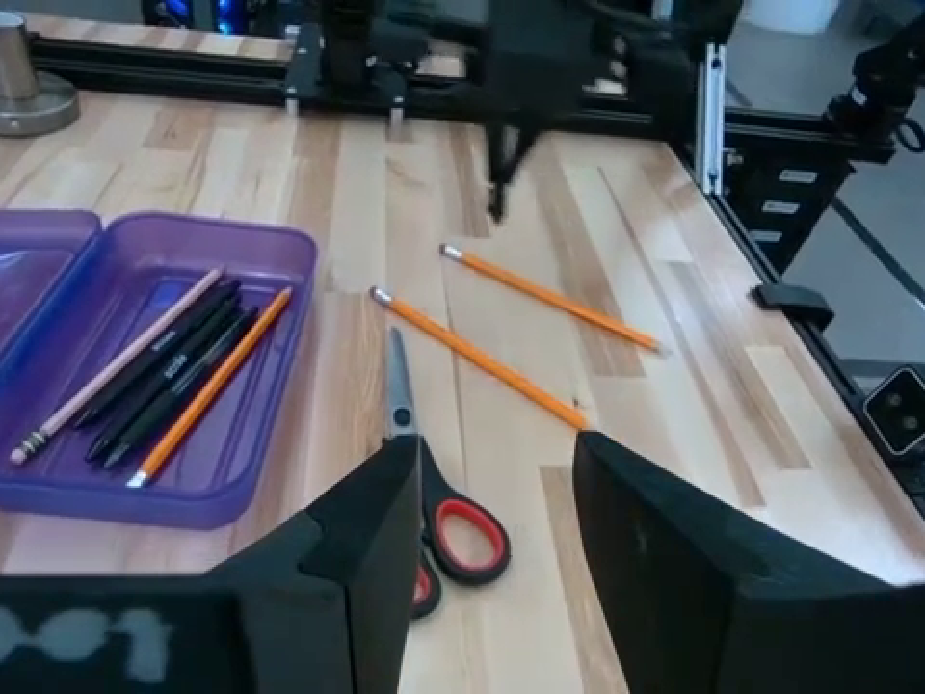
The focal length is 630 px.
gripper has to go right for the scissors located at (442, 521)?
No.

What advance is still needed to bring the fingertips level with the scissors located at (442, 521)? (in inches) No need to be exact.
Approx. 7 inches.

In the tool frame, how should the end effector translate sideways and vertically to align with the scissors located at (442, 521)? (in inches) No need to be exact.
1 inch to the left, 5 inches down.

